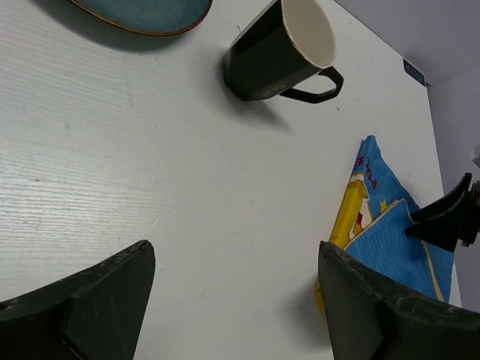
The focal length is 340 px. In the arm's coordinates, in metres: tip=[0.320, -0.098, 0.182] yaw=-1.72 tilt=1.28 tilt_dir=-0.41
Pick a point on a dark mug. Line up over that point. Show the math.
Dark mug: at (286, 47)
Spot straight below the gripper: (104, 277)
Offset right in the image ≈ 0.100 m
Offset up in the image ≈ 0.207 m
Image right, in the arm's axes = (cos(yaw), sin(yaw)) = (cos(-1.72), sin(-1.72)) = (-0.149, -0.989)
Image up, in the arm's axes = (-sin(yaw), cos(yaw)) = (0.989, -0.149)
Move = offset right × image right + offset up × image up = 0.100 × (-0.149, -0.989) + 0.207 × (0.989, -0.149) = (0.190, -0.130) m
New position = tip + move = (0.320, -0.098) + (0.190, -0.130) = (0.510, -0.228) m
Distance to move = √(0.190² + (-0.130)²) = 0.230 m
Already lined up (within 0.02 m)? 0.230 ≥ 0.02, so no
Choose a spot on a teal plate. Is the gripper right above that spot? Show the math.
Teal plate: at (156, 17)
Spot straight below the gripper: (104, 277)
Offset right in the image ≈ 0.008 m
Offset up in the image ≈ 0.248 m
Image right, in the arm's axes = (cos(yaw), sin(yaw)) = (cos(-1.72), sin(-1.72)) = (-0.149, -0.989)
Image up, in the arm's axes = (-sin(yaw), cos(yaw)) = (0.989, -0.149)
Move = offset right × image right + offset up × image up = 0.008 × (-0.149, -0.989) + 0.248 × (0.989, -0.149) = (0.244, -0.045) m
New position = tip + move = (0.320, -0.098) + (0.244, -0.045) = (0.564, -0.143) m
Distance to move = √(0.244² + (-0.045)²) = 0.248 m
Lined up (within 0.02 m)? 0.248 ≥ 0.02, so no
